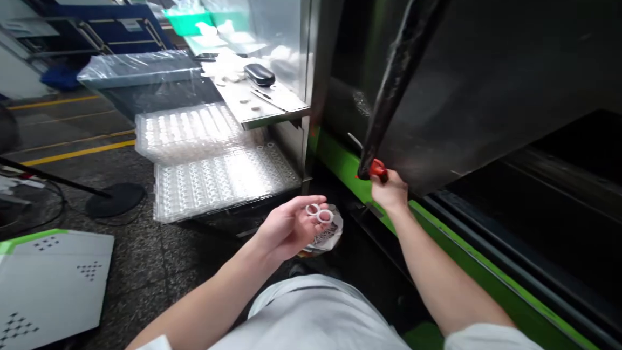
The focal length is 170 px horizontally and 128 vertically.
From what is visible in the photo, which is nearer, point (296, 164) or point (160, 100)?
point (296, 164)

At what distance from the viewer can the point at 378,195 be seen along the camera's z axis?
0.367 metres

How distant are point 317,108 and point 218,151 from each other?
21.59 inches

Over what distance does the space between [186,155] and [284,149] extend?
0.436 m

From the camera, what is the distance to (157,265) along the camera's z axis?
1072mm

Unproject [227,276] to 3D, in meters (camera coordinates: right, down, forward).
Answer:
(-0.099, 0.159, 0.187)

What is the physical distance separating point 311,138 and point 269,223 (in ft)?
1.113

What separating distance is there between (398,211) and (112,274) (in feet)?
6.218

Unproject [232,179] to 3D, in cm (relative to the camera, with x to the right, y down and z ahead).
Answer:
(-30.8, 2.4, 63.7)

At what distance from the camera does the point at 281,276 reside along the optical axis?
110.4 centimetres

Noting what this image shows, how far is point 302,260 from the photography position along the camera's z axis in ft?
3.884

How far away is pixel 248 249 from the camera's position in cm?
19.7

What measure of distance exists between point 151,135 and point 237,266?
79.7 cm

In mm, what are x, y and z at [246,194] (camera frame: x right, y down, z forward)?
(-234, 94, 592)

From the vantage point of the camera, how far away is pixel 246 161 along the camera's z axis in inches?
27.44

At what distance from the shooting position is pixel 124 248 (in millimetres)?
1129

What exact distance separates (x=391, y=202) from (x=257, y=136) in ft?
2.197

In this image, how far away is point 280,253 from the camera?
204 millimetres

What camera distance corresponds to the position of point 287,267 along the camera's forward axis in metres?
1.156
